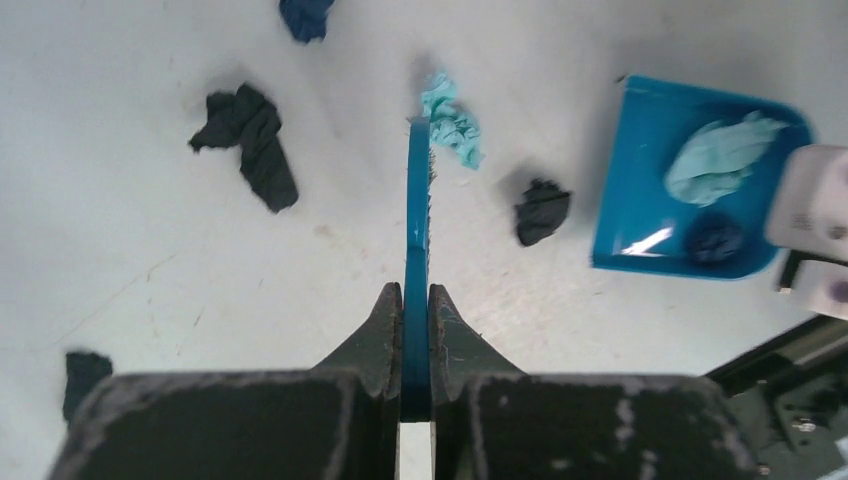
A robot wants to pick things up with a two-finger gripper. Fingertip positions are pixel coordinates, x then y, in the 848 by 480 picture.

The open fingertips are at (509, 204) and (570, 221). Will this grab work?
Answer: Yes

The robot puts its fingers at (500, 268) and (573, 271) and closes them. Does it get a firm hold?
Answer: No

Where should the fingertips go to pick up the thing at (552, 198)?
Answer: [[502, 214], [578, 214]]

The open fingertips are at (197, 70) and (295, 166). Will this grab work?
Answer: Yes

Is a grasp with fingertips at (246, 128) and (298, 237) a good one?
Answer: No

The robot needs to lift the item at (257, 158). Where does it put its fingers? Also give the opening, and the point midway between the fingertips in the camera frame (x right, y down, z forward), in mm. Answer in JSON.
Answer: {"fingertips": [[212, 167], [291, 106]], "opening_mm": 70, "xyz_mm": [-119, -71, 292]}

